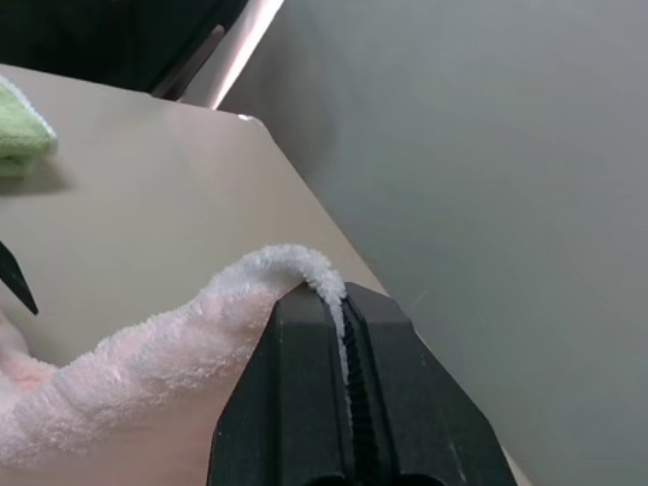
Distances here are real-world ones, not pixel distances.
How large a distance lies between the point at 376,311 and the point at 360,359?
0.011 meters

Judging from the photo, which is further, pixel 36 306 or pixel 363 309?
pixel 36 306

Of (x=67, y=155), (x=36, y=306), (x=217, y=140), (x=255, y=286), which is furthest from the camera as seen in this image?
(x=217, y=140)

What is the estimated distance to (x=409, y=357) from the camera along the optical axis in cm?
7.3

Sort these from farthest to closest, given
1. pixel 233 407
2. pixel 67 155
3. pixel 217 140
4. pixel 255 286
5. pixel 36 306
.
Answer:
pixel 217 140
pixel 67 155
pixel 36 306
pixel 255 286
pixel 233 407

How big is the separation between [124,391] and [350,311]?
0.048 m

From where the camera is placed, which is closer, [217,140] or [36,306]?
[36,306]

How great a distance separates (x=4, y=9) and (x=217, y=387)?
40.63 inches

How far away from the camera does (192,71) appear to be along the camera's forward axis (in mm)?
864

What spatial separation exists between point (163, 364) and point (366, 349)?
4.1cm

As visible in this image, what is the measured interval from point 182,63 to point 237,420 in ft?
2.808

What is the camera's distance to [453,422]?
6.6 centimetres

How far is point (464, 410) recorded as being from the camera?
0.223 feet

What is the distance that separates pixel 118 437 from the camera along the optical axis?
0.105 metres

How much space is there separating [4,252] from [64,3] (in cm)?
76.4

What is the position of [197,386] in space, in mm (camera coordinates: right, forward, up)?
(-22, 95, -25)

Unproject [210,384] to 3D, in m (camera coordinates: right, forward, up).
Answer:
(-0.019, 0.095, -0.025)

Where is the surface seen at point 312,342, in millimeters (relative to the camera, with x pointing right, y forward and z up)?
(-1, 75, -13)

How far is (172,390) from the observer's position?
0.097 meters

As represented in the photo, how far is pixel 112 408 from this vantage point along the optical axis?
0.336 feet

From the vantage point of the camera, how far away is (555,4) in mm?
871

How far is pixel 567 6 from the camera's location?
0.861m

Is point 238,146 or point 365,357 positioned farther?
point 238,146
